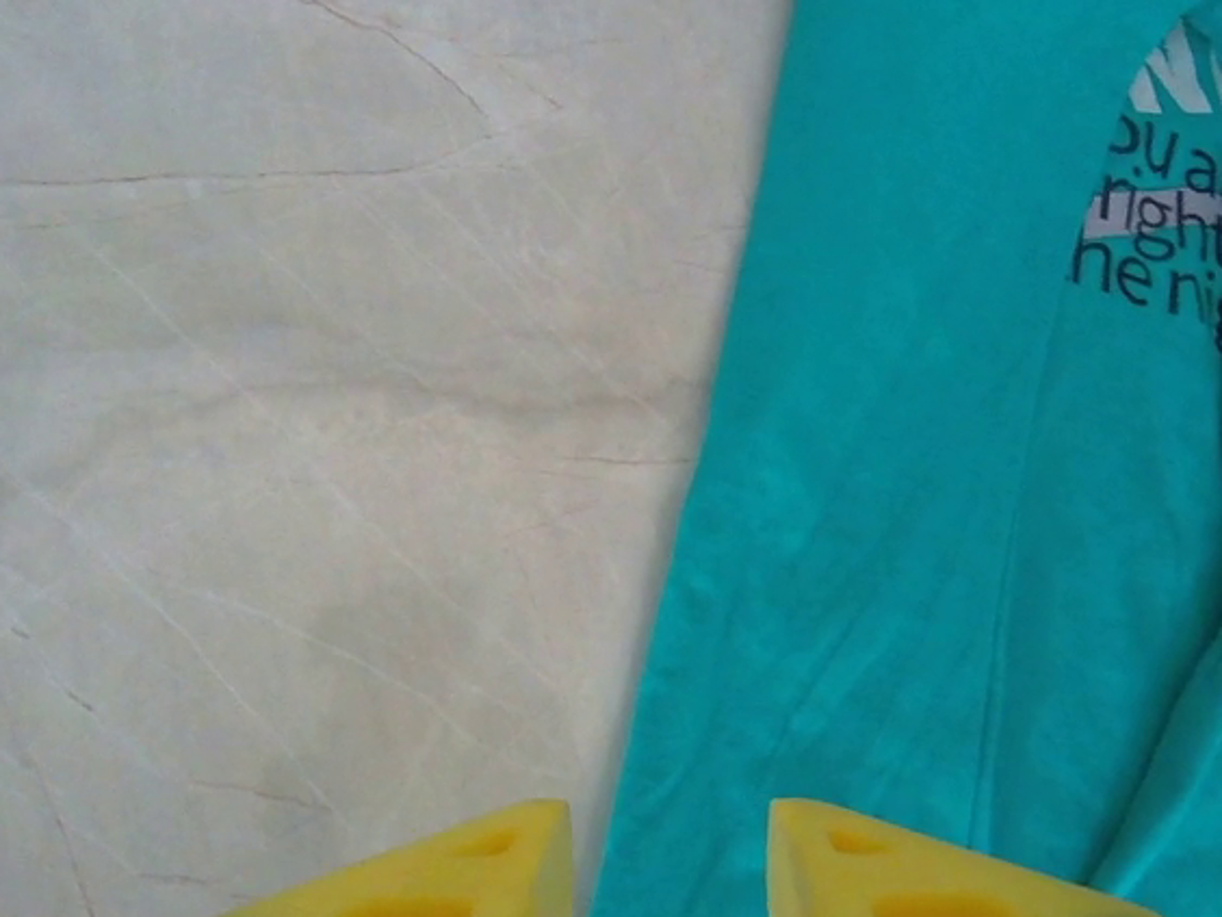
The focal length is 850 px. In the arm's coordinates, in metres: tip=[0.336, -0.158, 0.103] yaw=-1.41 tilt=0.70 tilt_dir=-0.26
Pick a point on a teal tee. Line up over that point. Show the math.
Teal tee: pixel (958, 545)
Spot straight below the gripper: (535, 769)
Offset right in the picture: about 0.099 m
Offset up in the picture: about 0.048 m
Picture right, in the arm's axes = (cos(yaw), sin(yaw)) = (cos(-1.41), sin(-1.41)) = (0.160, -0.987)
Picture up, in the arm's axes = (-sin(yaw), cos(yaw)) = (0.987, 0.160)
Move = offset right * picture right + offset up * picture up = 0.099 * (0.160, -0.987) + 0.048 * (0.987, 0.160) = (0.063, -0.090) m
Target = tip + move = (0.336, -0.158) + (0.063, -0.090) = (0.399, -0.248) m
Distance to move = sqrt(0.063^2 + (-0.090)^2) = 0.110 m
Lined up already (within 0.02 m)? 0.110 >= 0.02, so no
